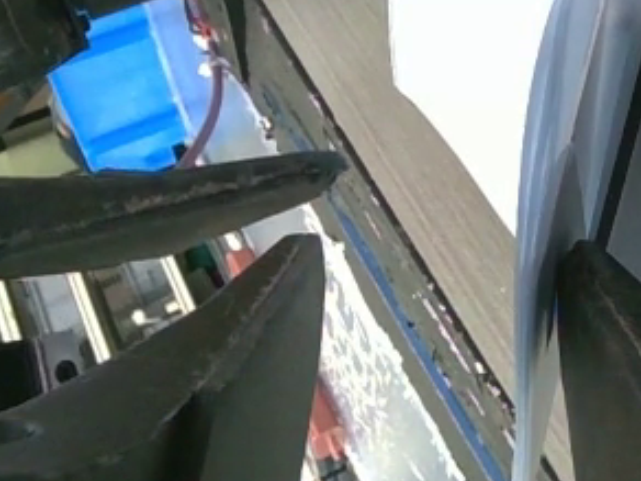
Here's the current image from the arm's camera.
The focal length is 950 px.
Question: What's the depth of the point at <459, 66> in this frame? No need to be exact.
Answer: 21 centimetres from the camera.

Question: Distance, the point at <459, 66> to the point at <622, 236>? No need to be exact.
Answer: It comes to 6 centimetres.

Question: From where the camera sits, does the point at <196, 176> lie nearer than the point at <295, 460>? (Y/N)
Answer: N

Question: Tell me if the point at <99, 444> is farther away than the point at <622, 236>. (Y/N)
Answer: N

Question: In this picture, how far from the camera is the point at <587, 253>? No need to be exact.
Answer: I'd say 13 centimetres.

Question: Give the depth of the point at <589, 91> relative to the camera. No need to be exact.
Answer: 16 centimetres from the camera.

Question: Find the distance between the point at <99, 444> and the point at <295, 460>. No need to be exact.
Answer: My estimate is 5 centimetres.

